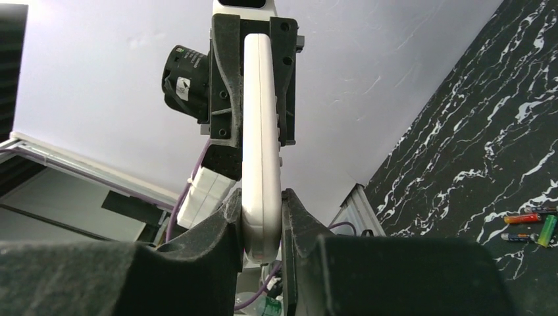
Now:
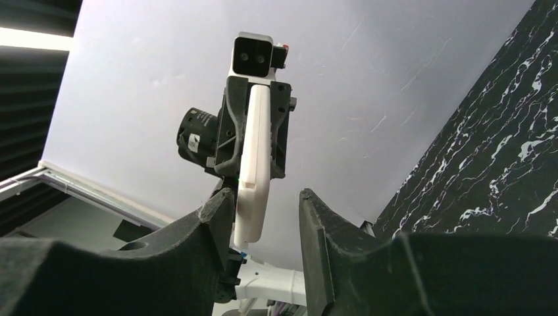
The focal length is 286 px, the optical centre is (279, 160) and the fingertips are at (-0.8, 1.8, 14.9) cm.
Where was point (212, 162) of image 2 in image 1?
[207, 129]
